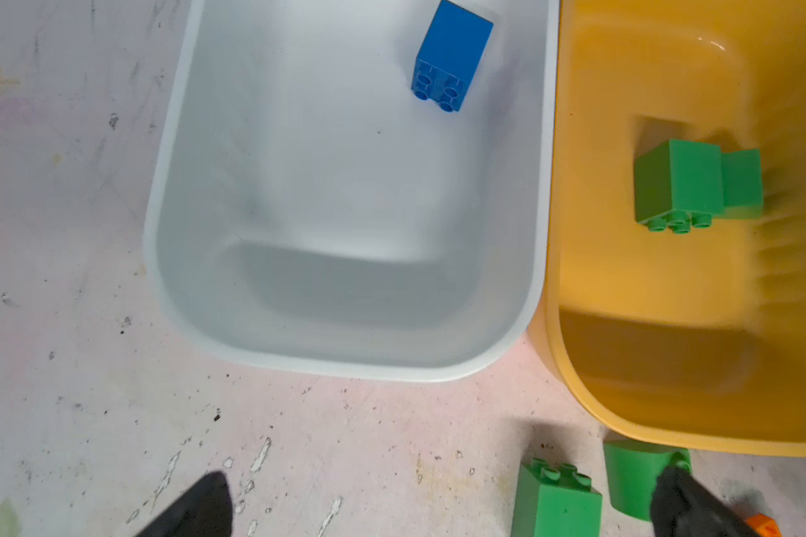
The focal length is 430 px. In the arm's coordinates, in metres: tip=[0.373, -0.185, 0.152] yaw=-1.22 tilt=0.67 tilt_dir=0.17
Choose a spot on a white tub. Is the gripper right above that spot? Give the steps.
White tub: at (347, 223)
Where the gripper would land: (401, 388)
Gap right in the image ≈ -0.031 m
Gap up in the image ≈ 0.082 m
Image right, in the arm's axes = (cos(yaw), sin(yaw)) = (cos(-1.22), sin(-1.22)) = (0.344, -0.939)
Image up, in the arm's axes = (-sin(yaw), cos(yaw)) = (0.939, 0.344)
Move = gap right · image right + gap up · image up = -0.031 · (0.344, -0.939) + 0.082 · (0.939, 0.344) = (0.066, 0.057) m
Target = tip + move = (0.373, -0.185) + (0.066, 0.057) = (0.439, -0.128) m
Distance to move = √(0.066² + 0.057²) = 0.087 m
Lined up (within 0.02 m)? 0.087 ≥ 0.02, so no
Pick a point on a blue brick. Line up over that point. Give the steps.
Blue brick: at (453, 45)
Where the gripper would land: (401, 388)
Gap right in the image ≈ 0.023 m
Gap up in the image ≈ 0.166 m
Image right, in the arm's axes = (cos(yaw), sin(yaw)) = (cos(-1.22), sin(-1.22)) = (0.344, -0.939)
Image up, in the arm's axes = (-sin(yaw), cos(yaw)) = (0.939, 0.344)
Move = gap right · image right + gap up · image up = 0.023 · (0.344, -0.939) + 0.166 · (0.939, 0.344) = (0.164, 0.036) m
Target = tip + move = (0.373, -0.185) + (0.164, 0.036) = (0.537, -0.149) m
Distance to move = √(0.164² + 0.036²) = 0.168 m
Already lined up (within 0.02 m)? 0.168 ≥ 0.02, so no
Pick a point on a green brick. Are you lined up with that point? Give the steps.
Green brick: at (740, 164)
Where the gripper would land: (401, 388)
Gap right in the image ≈ 0.183 m
Gap up in the image ≈ 0.110 m
Image right, in the arm's axes = (cos(yaw), sin(yaw)) = (cos(-1.22), sin(-1.22)) = (0.344, -0.939)
Image up, in the arm's axes = (-sin(yaw), cos(yaw)) = (0.939, 0.344)
Move = gap right · image right + gap up · image up = 0.183 · (0.344, -0.939) + 0.110 · (0.939, 0.344) = (0.166, -0.134) m
Target = tip + move = (0.373, -0.185) + (0.166, -0.134) = (0.539, -0.319) m
Distance to move = √(0.166² + (-0.134)²) = 0.213 m
Lined up (within 0.02 m)? 0.213 ≥ 0.02, so no
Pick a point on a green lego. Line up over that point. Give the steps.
Green lego: at (680, 196)
Where the gripper would land: (401, 388)
Gap right in the image ≈ 0.144 m
Gap up in the image ≈ 0.091 m
Image right, in the arm's axes = (cos(yaw), sin(yaw)) = (cos(-1.22), sin(-1.22)) = (0.344, -0.939)
Image up, in the arm's axes = (-sin(yaw), cos(yaw)) = (0.939, 0.344)
Move = gap right · image right + gap up · image up = 0.144 · (0.344, -0.939) + 0.091 · (0.939, 0.344) = (0.135, -0.104) m
Target = tip + move = (0.373, -0.185) + (0.135, -0.104) = (0.508, -0.289) m
Distance to move = √(0.135² + (-0.104)²) = 0.170 m
Already lined up (within 0.02 m)? 0.170 ≥ 0.02, so no
